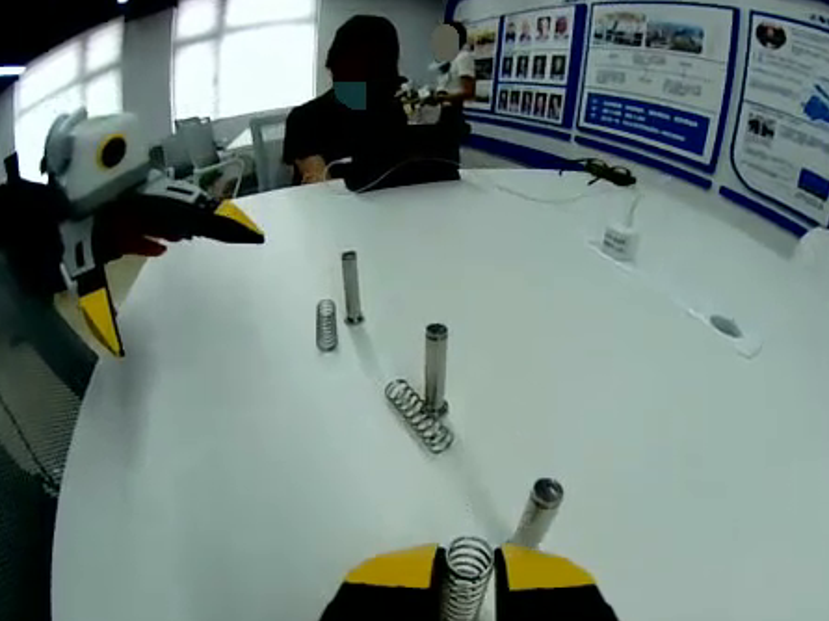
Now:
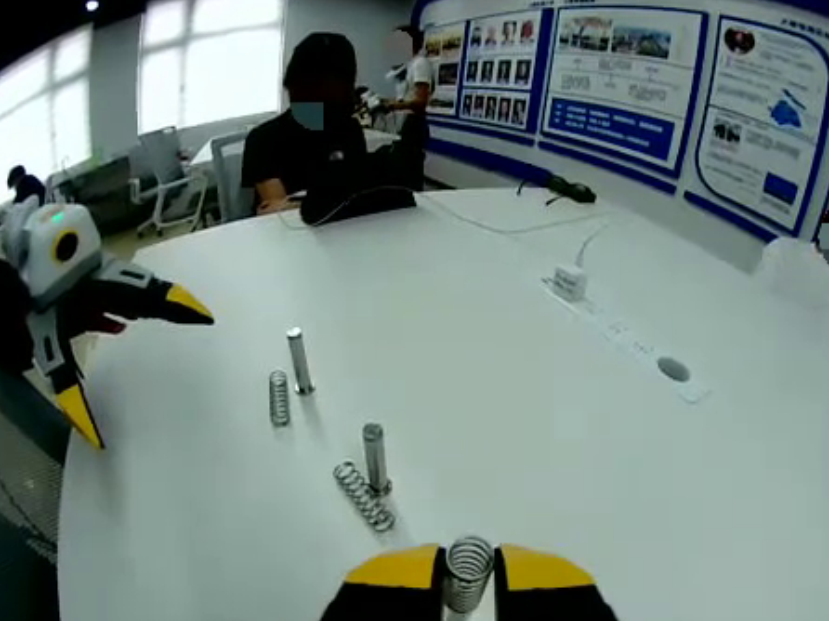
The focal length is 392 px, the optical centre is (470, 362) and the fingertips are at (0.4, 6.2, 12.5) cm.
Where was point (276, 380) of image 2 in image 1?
[323, 308]
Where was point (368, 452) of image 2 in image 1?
[429, 355]
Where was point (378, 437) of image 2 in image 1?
[441, 338]
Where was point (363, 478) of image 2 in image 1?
[418, 395]
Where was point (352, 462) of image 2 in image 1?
[405, 379]
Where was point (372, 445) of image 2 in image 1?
[434, 345]
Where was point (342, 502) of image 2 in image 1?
[393, 423]
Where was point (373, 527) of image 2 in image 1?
[428, 447]
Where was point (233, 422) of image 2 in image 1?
[273, 351]
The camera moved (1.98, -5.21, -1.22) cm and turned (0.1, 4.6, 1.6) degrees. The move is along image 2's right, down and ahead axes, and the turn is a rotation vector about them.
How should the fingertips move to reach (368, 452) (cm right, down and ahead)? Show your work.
Match in image 1: (429, 355)
Lens distortion: small
Corrected for the turn = (429, 355) rotated by (-0.1, -4.6, -1.6) degrees = (397, 357)
Parallax in y = 357 - 452 = -95 px
Pixels from centre = 357 - 362 = -5 px
Depth = (focal length * move down - pixels from centre * move ahead) / parallax = (392 * (-5.21) - (-5) * (-1.22)) / (-95) = (-2042.32 - 6.1) / (-95) = -2048.42 / (-95) = 21.6 cm
Right of the camera ≈ -5.9 cm
Down from the camera ≈ 5.2 cm
Offset = (right, down, depth) - fingertips = (-5.9, 5.2, 21.6) - (0.4, 6.2, 12.5) = (-6.3, -1.0, 9.1) cm
Between the fingers? no
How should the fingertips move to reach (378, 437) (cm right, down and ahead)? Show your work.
Match in image 1: (441, 338)
Lens distortion: small
Corrected for the turn = (441, 338) rotated by (-0.1, -4.6, -1.6) degrees = (408, 340)
Parallax in y = 340 - 437 = -97 px
Pixels from centre = 340 - 362 = -22 px
Depth = (focal length * move down - pixels from centre * move ahead) / parallax = (392 * (-5.21) - (-22) * (-1.22)) / (-97) = (-2042.32 - 26.84) / (-97) = -2069.16 / (-97) = 21.3 cm
Right of the camera ≈ -5.2 cm
Down from the camera ≈ 4.2 cm
Offset = (right, down, depth) - fingertips = (-5.2, 4.2, 21.3) - (0.4, 6.2, 12.5) = (-5.6, -2.0, 8.8) cm
Between the fingers? no
